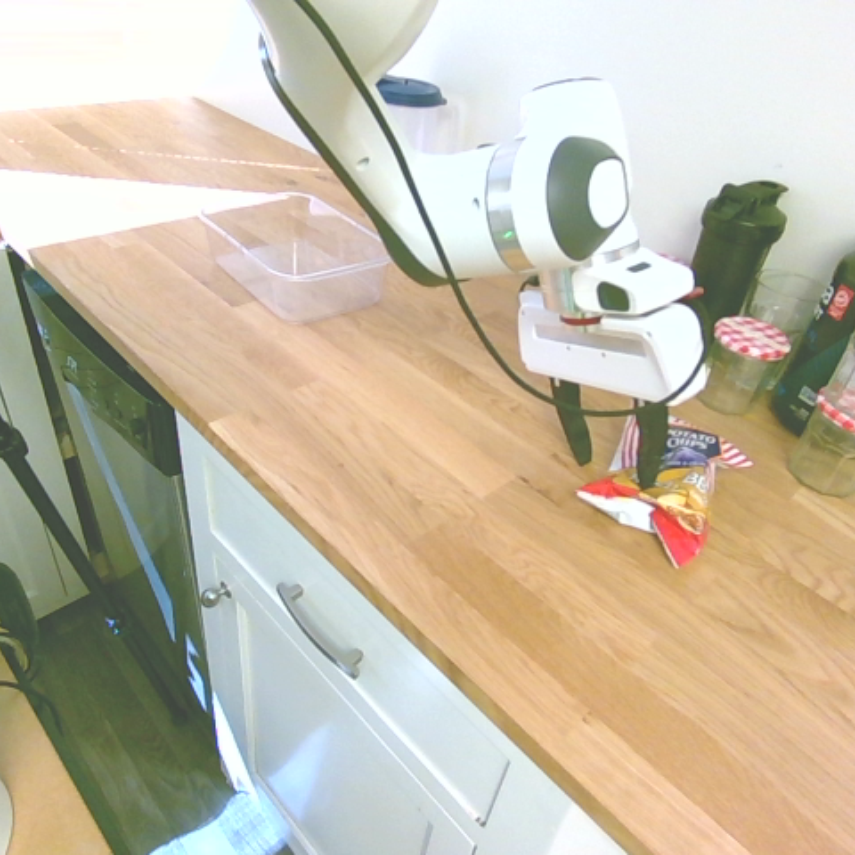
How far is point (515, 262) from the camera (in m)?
0.50
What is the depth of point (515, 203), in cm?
47.1
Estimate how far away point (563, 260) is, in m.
0.49
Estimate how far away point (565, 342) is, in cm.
63.9
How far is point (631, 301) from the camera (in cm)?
53.0
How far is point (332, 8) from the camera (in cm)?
31.7
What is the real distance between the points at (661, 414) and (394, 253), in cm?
26.9
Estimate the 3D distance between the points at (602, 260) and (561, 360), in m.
0.12
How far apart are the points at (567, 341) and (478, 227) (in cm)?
18.4
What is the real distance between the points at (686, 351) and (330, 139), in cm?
31.1
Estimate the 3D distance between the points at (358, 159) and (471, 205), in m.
0.09
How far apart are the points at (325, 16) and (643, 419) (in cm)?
41.0
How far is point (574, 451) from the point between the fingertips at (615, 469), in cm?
4.7
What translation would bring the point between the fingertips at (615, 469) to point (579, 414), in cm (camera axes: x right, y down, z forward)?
-3.1, -5.4, 1.6
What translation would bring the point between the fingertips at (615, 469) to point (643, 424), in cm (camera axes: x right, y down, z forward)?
0.3, -4.3, -7.4
